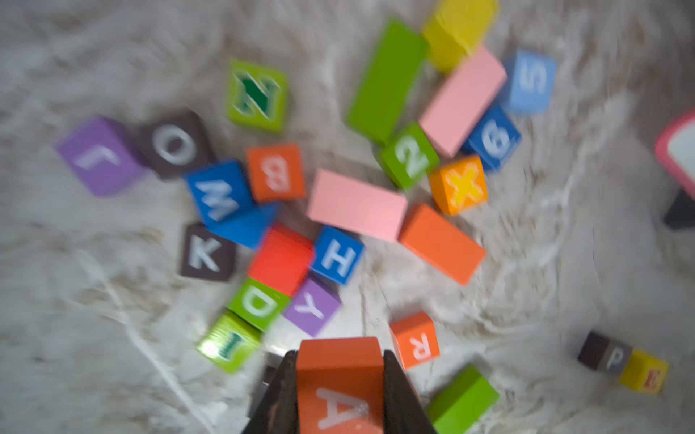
Toward the orange block at pixel (338,365), the orange cube at pixel (276,174) must move in the image in this vertical direction: down.
Vertical direction of the purple block at pixel (315,305) from the orange cube at pixel (276,174) in the frame: down
the depth move for the orange block at pixel (338,365) to reach the orange cube at pixel (276,174), relative to the camera, is farther
